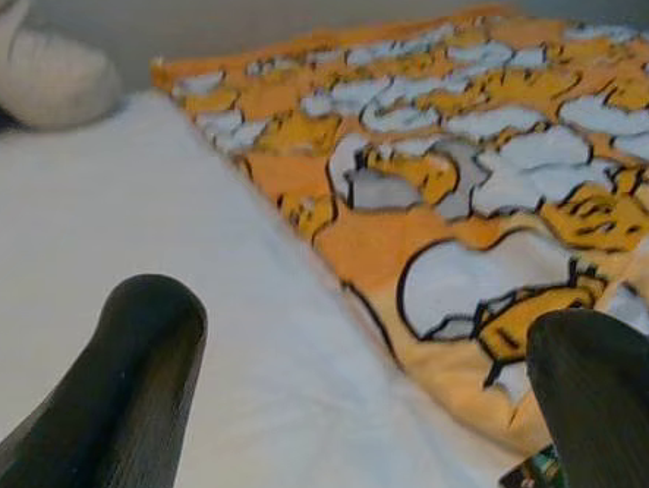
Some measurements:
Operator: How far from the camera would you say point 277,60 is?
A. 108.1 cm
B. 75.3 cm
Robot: A. 108.1 cm
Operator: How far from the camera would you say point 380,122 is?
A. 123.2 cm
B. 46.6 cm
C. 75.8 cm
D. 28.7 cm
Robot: C. 75.8 cm
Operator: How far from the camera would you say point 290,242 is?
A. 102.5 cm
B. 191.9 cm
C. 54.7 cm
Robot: C. 54.7 cm
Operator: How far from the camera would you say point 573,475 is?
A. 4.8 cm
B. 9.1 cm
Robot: B. 9.1 cm
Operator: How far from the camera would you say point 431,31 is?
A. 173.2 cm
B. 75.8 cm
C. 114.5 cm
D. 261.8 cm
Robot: C. 114.5 cm
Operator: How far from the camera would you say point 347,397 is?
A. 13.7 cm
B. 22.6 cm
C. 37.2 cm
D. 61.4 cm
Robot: C. 37.2 cm
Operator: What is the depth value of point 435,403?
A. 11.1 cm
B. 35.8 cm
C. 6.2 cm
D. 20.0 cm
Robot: B. 35.8 cm
